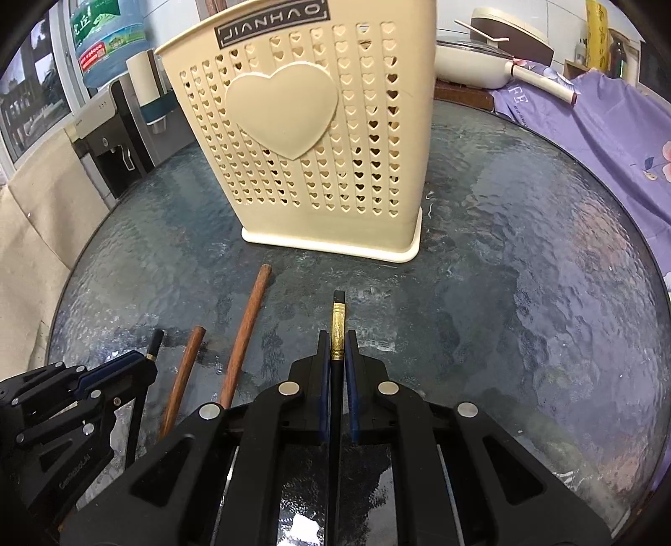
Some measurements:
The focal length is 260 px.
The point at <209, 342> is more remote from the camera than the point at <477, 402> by 4.0 centimeters.
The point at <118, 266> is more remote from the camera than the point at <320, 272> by 4.2 centimeters.
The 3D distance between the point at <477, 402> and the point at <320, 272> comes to 12.2 centimeters.
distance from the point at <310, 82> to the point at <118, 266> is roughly 27.0 centimeters
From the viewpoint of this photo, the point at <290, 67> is 8.1 centimeters away.
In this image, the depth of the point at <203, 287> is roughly 17.3 centimeters.
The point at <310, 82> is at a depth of 8.6 centimeters.
